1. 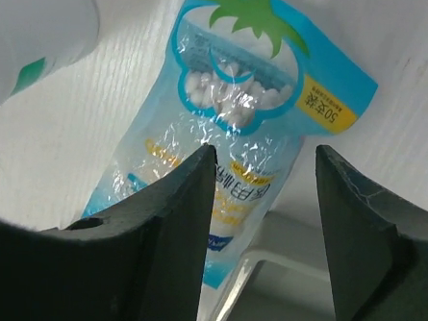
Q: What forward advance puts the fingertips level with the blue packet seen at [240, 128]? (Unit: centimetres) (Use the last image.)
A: 1.6 cm.
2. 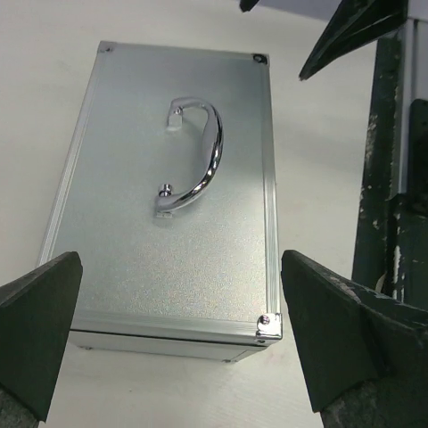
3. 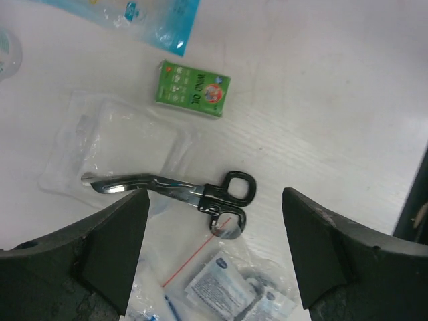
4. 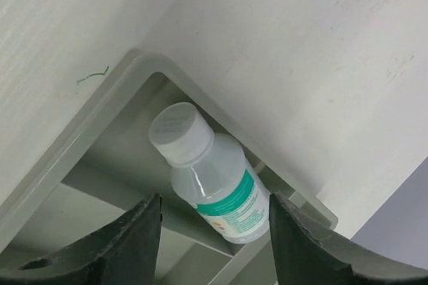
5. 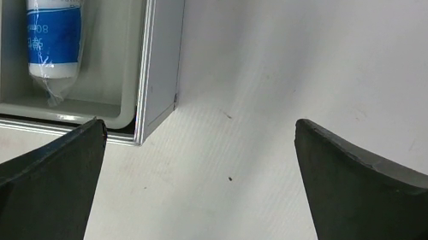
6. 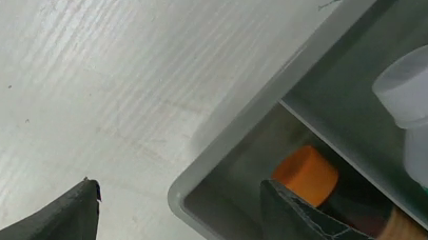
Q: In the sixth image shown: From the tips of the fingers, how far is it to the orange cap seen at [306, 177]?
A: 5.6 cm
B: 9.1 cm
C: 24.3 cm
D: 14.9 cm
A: A
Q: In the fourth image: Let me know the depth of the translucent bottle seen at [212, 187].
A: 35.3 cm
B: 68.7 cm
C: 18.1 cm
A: C
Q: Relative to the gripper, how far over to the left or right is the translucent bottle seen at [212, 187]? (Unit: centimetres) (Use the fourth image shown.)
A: 0.2 cm left.
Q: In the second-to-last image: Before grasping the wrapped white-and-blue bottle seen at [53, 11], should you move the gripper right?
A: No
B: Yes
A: A
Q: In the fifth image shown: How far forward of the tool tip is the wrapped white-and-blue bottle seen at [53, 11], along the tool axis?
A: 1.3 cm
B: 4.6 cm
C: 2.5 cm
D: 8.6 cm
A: D
